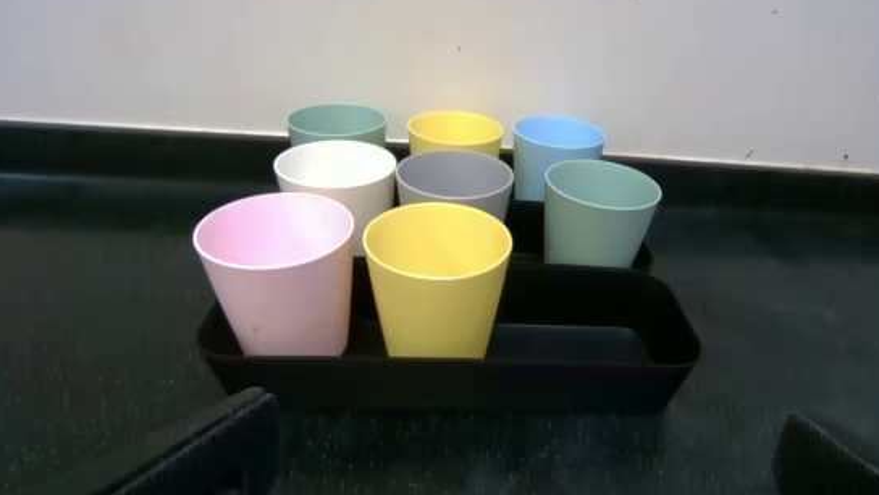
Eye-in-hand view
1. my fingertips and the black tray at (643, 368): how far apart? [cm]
20.5 centimeters.
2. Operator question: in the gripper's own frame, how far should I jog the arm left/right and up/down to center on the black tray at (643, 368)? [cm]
Right: 6.7 centimeters / down: 10.0 centimeters.
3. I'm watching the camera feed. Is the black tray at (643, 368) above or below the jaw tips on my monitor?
Above.
